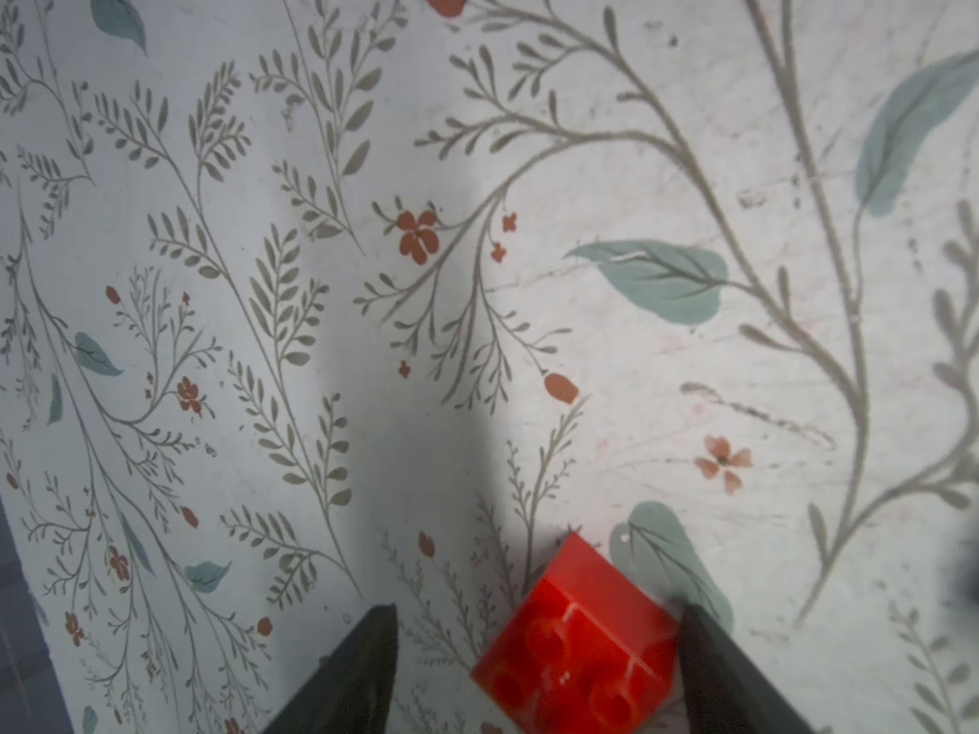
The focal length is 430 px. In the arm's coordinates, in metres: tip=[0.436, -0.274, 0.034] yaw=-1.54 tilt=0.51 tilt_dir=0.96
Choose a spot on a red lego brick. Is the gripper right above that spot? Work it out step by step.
Red lego brick: pixel (578, 671)
Going straight down, the gripper lands at: (532, 625)
Gap right in the picture ≈ 0.012 m
Gap up in the picture ≈ -0.004 m
Picture right, in the arm's axes = (cos(yaw), sin(yaw)) = (cos(-1.54), sin(-1.54)) = (0.031, -1.000)
Picture up, in the arm's axes = (-sin(yaw), cos(yaw)) = (1.000, 0.031)
Move = gap right × picture right + gap up × picture up = 0.012 × (0.031, -1.000) + (-0.004) × (1.000, 0.031) = (-0.004, -0.012) m
New position = tip + move = (0.436, -0.274) + (-0.004, -0.012) = (0.432, -0.286) m
Length of the move = √((-0.004)² + (-0.012)²) = 0.013 m
Lined up (within 0.02 m)? 0.013 < 0.02, so yes
